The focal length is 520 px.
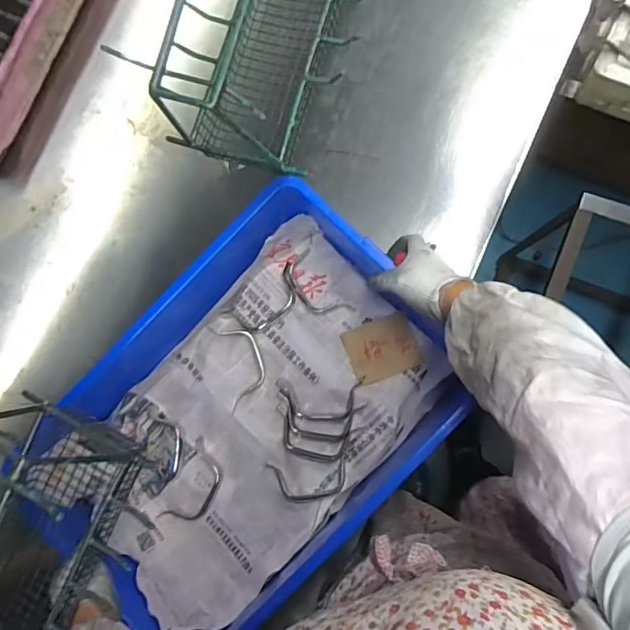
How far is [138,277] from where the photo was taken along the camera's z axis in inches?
35.11

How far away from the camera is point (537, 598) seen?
0.948 feet

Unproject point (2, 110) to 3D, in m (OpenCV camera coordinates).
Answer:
(-0.516, -0.338, 0.881)

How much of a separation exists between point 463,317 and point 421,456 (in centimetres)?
19.2

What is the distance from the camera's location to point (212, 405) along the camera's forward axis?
2.418ft

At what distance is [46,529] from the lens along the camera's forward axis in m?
0.588

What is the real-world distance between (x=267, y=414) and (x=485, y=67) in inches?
24.87

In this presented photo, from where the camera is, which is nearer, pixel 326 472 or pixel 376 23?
pixel 326 472

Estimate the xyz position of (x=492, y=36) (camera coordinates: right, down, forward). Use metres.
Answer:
(0.281, -0.438, 0.824)

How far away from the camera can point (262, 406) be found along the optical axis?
2.391ft

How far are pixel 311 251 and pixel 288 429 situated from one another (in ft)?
0.829

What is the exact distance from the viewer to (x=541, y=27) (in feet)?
2.683

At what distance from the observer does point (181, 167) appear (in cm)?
85.2

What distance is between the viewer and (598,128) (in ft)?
3.607

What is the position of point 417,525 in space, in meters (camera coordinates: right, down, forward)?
(0.140, 0.288, 0.696)

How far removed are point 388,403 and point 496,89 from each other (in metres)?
0.520

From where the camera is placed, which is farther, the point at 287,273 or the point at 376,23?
the point at 376,23

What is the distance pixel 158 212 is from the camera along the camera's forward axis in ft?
2.857

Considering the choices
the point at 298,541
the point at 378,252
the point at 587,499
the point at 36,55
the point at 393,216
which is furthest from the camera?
the point at 36,55

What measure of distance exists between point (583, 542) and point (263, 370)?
19.80 inches

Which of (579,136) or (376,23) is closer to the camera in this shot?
(376,23)

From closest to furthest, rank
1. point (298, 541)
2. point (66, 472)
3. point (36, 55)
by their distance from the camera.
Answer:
1. point (66, 472)
2. point (298, 541)
3. point (36, 55)

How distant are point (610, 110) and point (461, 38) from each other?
0.253 metres
